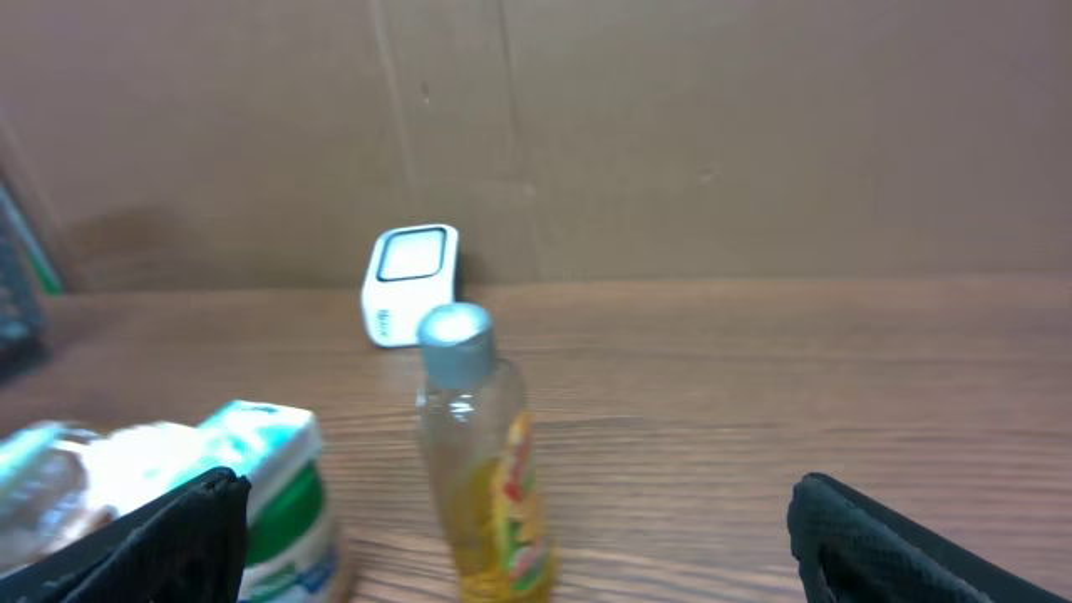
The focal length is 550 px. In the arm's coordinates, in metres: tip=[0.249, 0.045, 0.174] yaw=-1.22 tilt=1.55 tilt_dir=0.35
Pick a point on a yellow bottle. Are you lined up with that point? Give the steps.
Yellow bottle: pixel (478, 461)
Where the gripper would land if lowered straight down: below the image
Gap right in the image ≈ -0.033 m
Gap up in the image ≈ 0.102 m
Image right, in the arm's axes = (cos(yaw), sin(yaw)) = (cos(-1.22), sin(-1.22)) = (0.344, -0.939)
Image up, in the arm's axes = (-sin(yaw), cos(yaw)) = (0.939, 0.344)
Move = gap right · image right + gap up · image up = -0.033 · (0.344, -0.939) + 0.102 · (0.939, 0.344) = (0.084, 0.066) m
New position = tip + move = (0.249, 0.045) + (0.084, 0.066) = (0.333, 0.111) m
Distance to move = √(0.084² + 0.066²) = 0.107 m
Lined up (within 0.02 m)? 0.107 ≥ 0.02, so no
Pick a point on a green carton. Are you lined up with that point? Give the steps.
Green carton: pixel (275, 493)
Where the gripper would land if lowered straight down: below the image
Gap right in the image ≈ -0.132 m
Gap up in the image ≈ 0.113 m
Image right, in the arm's axes = (cos(yaw), sin(yaw)) = (cos(-1.22), sin(-1.22)) = (0.344, -0.939)
Image up, in the arm's axes = (-sin(yaw), cos(yaw)) = (0.939, 0.344)
Move = gap right · image right + gap up · image up = -0.132 · (0.344, -0.939) + 0.113 · (0.939, 0.344) = (0.061, 0.163) m
New position = tip + move = (0.249, 0.045) + (0.061, 0.163) = (0.310, 0.208) m
Distance to move = √(0.061² + 0.163²) = 0.174 m
Lined up (within 0.02 m)? 0.174 ≥ 0.02, so no
